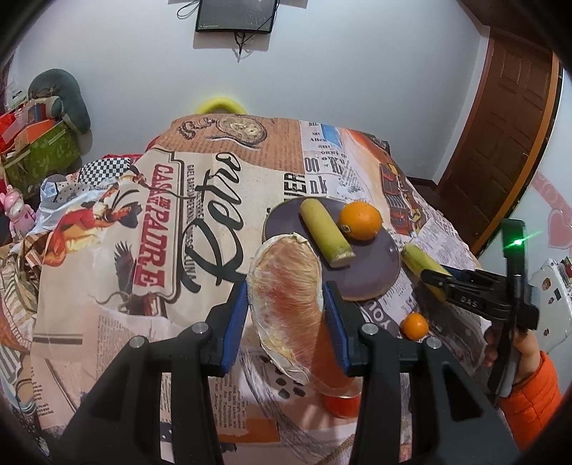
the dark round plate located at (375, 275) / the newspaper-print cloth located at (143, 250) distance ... 28.5 centimetres.
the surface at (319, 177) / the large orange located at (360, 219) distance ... 16.8 centimetres.
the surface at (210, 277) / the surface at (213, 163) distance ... 22.7 centimetres.
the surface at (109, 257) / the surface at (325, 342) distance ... 24.5 centimetres.
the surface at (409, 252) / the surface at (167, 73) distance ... 132.8 centimetres.
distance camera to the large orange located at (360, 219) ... 29.1 centimetres.
